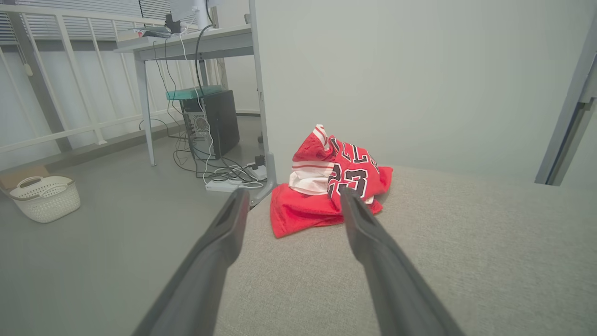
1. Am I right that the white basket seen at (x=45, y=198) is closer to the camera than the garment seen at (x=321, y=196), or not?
nope
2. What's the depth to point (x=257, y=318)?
roughly 0.24 m
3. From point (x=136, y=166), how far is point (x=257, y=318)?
roughly 1.87 m
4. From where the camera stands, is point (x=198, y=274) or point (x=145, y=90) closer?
point (x=198, y=274)
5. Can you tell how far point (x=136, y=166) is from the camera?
roughly 1.70 m
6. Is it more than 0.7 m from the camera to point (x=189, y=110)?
yep
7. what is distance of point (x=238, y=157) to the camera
roughly 1.81 m
